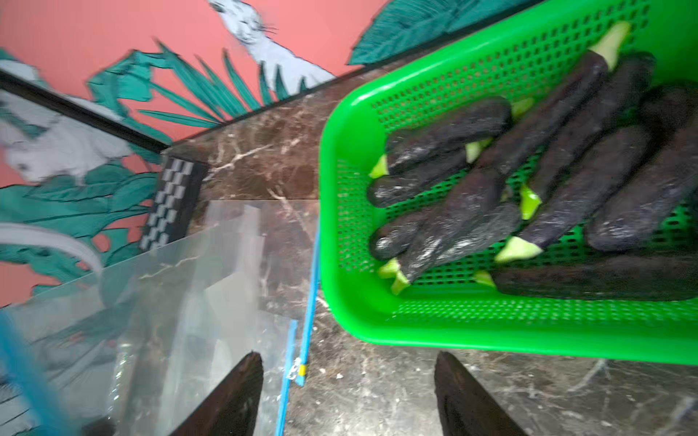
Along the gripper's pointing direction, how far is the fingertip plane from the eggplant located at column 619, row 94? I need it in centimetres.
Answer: Roughly 18.6 cm.
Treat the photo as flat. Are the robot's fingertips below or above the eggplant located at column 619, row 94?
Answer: The robot's fingertips appear below the eggplant located at column 619, row 94 in the photo.
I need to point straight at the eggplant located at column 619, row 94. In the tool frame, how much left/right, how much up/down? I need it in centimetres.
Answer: Shift 24.5 cm right and 8.7 cm up.
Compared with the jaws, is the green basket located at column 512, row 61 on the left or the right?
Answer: Hmm, right.
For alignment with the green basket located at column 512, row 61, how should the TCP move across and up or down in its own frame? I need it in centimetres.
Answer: Go 16.3 cm right and 11.5 cm up.
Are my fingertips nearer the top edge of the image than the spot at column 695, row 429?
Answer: Yes.
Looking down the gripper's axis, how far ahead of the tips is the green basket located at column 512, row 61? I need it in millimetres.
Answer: 222 mm ahead.
